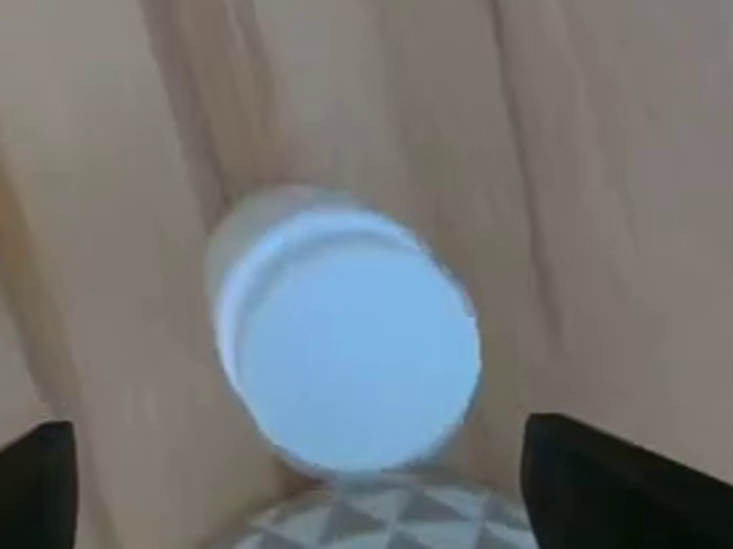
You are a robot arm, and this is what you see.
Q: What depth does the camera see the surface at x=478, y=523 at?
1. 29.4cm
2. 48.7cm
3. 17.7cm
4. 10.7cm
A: 3
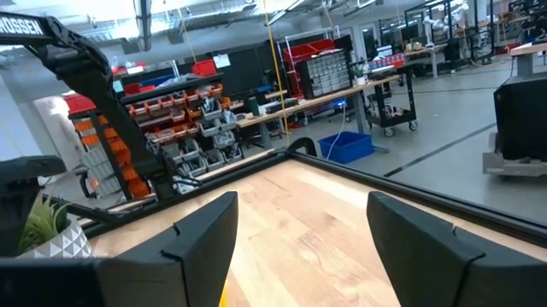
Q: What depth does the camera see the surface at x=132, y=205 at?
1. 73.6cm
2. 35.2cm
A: 1
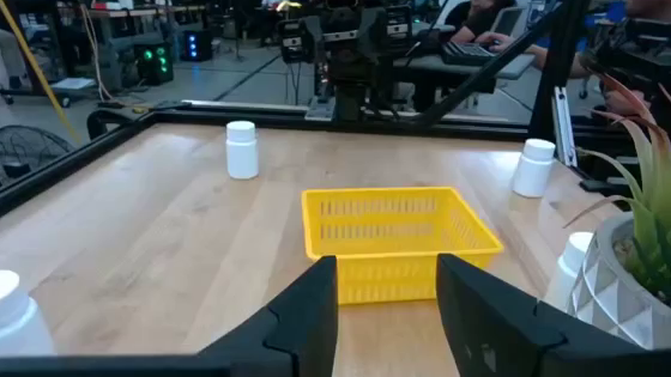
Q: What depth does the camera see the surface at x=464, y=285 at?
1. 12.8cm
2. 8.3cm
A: 2
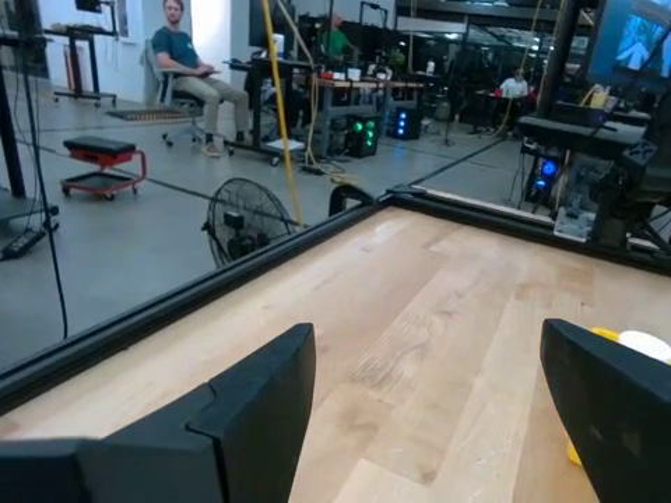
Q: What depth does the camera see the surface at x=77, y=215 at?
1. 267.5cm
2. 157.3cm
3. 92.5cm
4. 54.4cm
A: 1
